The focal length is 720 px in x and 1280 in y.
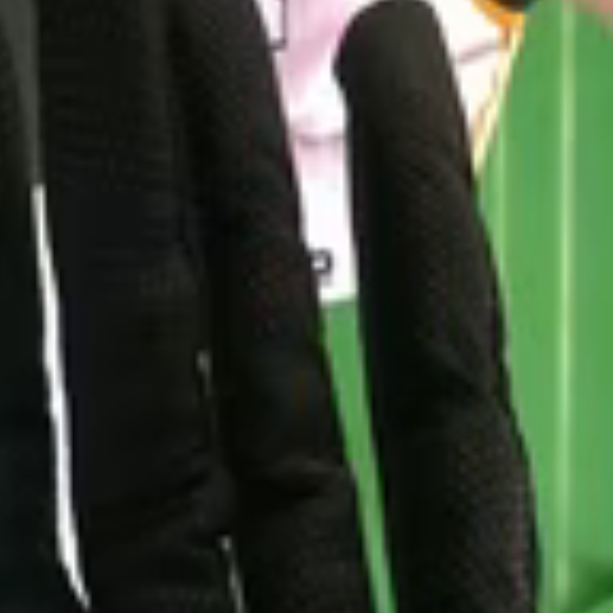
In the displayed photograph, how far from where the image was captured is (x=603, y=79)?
1279 millimetres

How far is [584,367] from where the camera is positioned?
1325mm

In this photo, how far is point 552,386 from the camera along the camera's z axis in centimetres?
133.3

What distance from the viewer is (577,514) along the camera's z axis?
1.345 m

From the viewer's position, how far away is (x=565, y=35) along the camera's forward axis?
4.193 ft

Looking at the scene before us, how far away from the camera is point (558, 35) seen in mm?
1279

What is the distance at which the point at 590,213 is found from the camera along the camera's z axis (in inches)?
51.26

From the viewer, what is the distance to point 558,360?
52.31 inches
